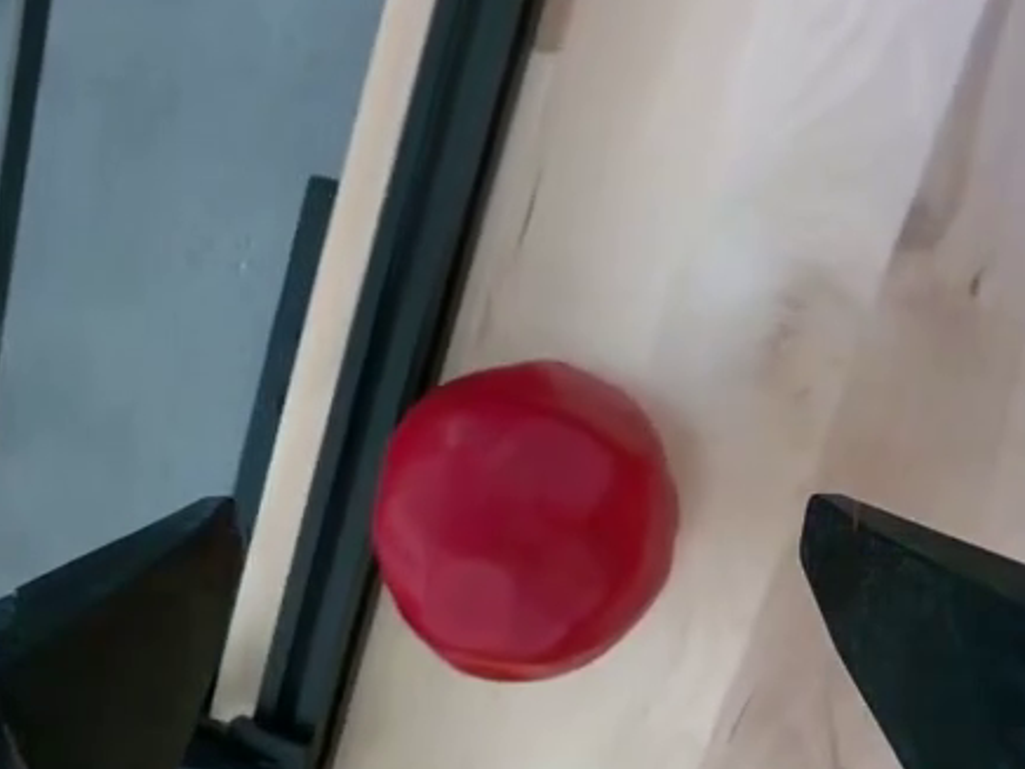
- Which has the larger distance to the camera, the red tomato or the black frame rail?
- Between the black frame rail and the red tomato, the one that lies farther from the camera is the black frame rail.
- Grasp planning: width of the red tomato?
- In reality, the red tomato is 6.0cm wide.
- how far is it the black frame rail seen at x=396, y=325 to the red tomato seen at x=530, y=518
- The straight-line distance between the black frame rail and the red tomato is 7.0cm.
